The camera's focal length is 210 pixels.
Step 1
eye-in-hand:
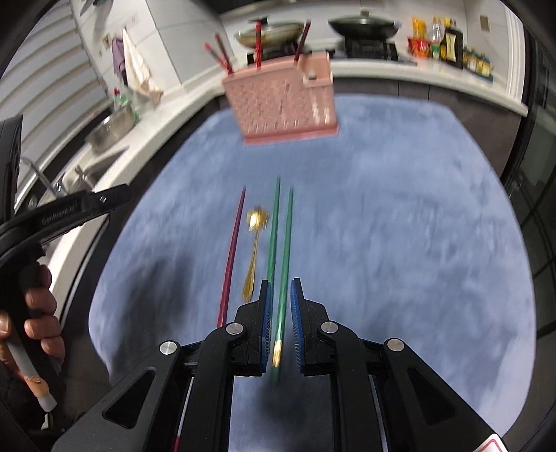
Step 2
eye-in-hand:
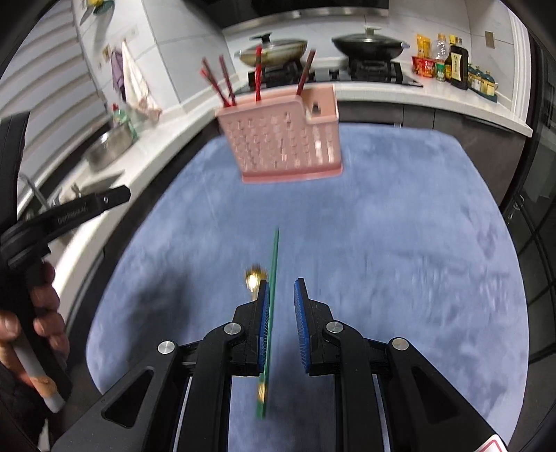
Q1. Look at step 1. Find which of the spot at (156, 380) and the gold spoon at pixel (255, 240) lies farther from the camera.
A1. the gold spoon at pixel (255, 240)

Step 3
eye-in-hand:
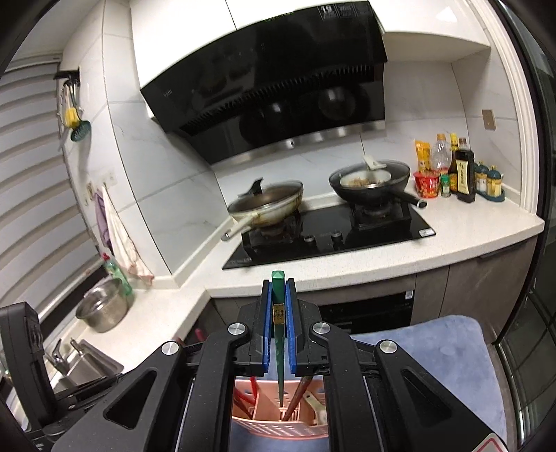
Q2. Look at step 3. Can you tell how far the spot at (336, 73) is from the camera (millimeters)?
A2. about 591 millimetres

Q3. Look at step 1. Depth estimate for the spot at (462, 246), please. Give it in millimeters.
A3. about 185 millimetres

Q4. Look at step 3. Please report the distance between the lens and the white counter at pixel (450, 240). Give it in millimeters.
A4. about 501 millimetres

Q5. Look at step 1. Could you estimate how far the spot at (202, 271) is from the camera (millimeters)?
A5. about 255 millimetres

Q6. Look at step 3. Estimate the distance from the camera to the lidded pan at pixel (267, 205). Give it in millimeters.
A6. about 752 millimetres

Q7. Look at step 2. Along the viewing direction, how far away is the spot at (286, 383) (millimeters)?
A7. about 178 millimetres

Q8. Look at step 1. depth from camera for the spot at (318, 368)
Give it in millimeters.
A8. about 65 millimetres

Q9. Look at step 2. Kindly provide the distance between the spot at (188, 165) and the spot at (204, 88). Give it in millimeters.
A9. about 602 millimetres

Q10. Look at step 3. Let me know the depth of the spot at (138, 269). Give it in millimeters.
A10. about 697 millimetres

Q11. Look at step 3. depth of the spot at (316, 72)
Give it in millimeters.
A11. about 554 millimetres

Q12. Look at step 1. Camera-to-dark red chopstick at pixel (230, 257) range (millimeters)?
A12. about 252 millimetres

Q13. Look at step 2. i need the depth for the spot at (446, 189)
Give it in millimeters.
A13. about 277 millimetres

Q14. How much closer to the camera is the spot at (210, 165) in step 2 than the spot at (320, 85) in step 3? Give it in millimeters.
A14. 200 millimetres

